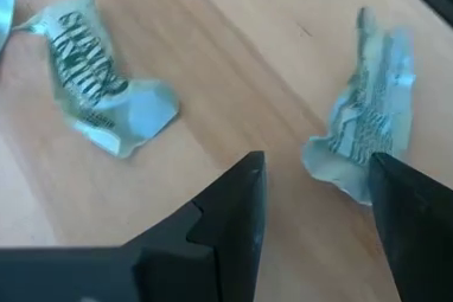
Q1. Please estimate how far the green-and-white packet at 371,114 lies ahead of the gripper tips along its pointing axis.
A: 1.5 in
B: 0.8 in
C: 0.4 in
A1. C

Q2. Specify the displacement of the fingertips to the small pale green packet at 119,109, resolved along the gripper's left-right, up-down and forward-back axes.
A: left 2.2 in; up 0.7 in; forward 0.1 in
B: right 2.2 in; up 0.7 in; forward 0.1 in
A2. A

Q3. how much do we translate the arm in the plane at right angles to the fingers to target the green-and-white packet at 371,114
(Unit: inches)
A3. Right 0.6 in; up 0.5 in.

